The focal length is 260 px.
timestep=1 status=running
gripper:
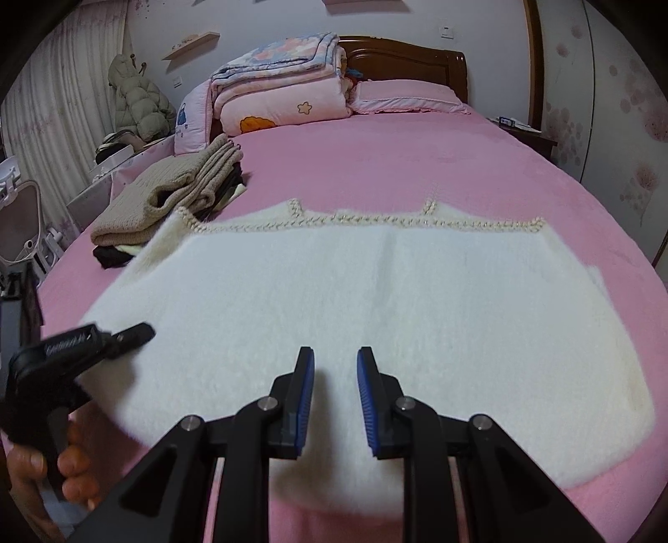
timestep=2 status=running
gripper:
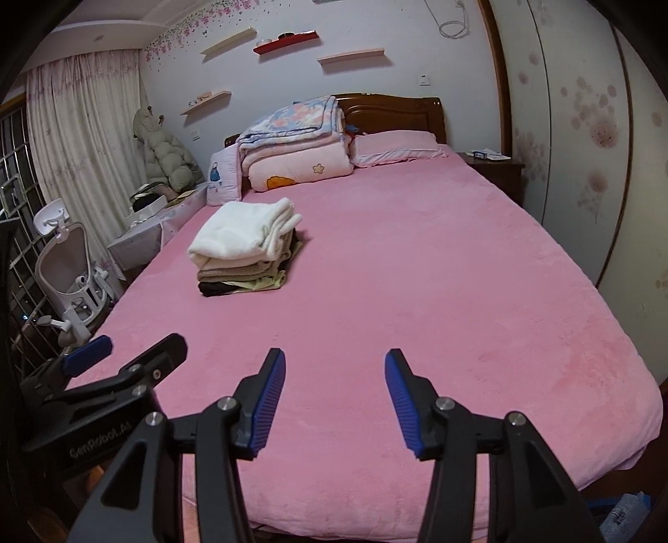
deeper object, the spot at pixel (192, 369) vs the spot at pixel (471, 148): The spot at pixel (471, 148).
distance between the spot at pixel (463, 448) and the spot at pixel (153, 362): 13.6 cm.
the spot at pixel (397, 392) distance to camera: 10.5 cm.
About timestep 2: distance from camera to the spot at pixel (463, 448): 6.0 cm.
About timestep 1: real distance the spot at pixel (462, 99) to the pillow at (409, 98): 51.0 cm.
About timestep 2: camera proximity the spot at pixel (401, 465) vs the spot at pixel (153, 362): The spot at pixel (153, 362).
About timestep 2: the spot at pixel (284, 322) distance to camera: 53.1 cm.
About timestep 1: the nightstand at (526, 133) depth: 95.8 cm.
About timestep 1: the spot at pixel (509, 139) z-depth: 64.8 cm.
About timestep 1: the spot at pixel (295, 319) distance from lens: 18.2 cm.
